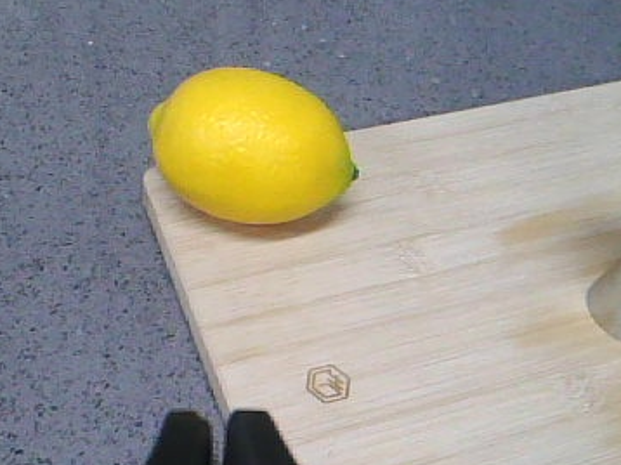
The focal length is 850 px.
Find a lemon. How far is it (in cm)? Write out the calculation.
Position in the image: (250, 146)
Endpoints: (163, 173), (335, 116)
Size in pixels = √((335 - 163)² + (173 - 116)²) = 181 px
True size ≈ 7.6 cm
Depth = focal length × true size / size in pixels = 850 × 7.6 / 181 = 35.7 cm
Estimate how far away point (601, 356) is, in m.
0.344
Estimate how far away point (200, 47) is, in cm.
51.1
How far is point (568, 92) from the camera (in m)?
0.464
